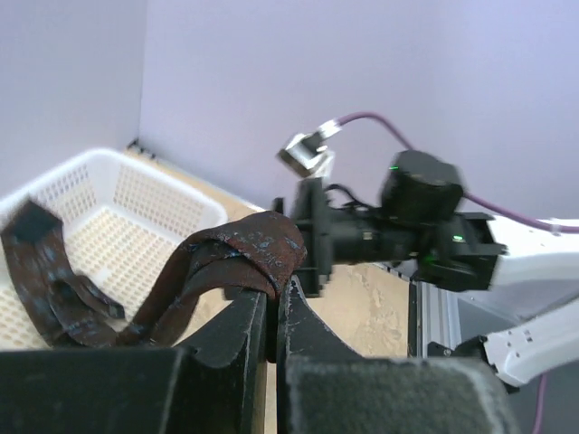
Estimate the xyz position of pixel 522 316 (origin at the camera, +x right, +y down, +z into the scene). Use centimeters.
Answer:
(53.8, 22.8, 82.7)

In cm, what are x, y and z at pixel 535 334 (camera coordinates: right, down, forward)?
(32.8, 15.6, 47.6)

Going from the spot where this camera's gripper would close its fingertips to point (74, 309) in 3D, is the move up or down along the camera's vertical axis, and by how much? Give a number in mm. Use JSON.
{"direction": "down", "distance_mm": 96}

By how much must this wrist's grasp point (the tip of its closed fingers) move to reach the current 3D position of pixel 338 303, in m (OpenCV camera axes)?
(0.092, 0.137, 0.535)

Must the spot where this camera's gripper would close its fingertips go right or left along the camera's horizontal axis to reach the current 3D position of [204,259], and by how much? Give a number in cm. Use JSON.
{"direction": "left", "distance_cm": 2.8}

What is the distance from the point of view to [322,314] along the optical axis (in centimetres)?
9.5

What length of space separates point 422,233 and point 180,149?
634 mm

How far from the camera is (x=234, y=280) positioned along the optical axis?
0.395ft

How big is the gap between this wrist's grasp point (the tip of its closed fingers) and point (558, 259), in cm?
33.8

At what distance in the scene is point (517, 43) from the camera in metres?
0.521

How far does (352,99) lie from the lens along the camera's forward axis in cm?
64.4

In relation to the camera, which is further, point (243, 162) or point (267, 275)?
point (243, 162)

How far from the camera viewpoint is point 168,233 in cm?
64.1

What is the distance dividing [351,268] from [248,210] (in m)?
0.259

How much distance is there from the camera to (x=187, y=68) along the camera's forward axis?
2.285 feet

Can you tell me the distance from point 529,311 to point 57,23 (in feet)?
3.445

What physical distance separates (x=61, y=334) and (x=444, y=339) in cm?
66.9

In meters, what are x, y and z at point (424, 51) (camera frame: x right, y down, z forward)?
(0.208, -0.271, 0.563)

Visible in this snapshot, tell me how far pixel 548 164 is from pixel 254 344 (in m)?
0.707

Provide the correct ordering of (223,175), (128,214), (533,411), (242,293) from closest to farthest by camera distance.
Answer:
(533,411), (242,293), (128,214), (223,175)

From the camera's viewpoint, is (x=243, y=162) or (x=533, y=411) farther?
(x=243, y=162)

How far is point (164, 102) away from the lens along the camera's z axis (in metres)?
0.760

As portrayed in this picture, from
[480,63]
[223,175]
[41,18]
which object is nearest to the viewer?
[41,18]

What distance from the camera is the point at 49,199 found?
527 mm

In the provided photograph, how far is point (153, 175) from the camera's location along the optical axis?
60.5cm

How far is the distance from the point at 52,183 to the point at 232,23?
1.316 ft

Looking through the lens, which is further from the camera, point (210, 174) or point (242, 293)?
point (210, 174)
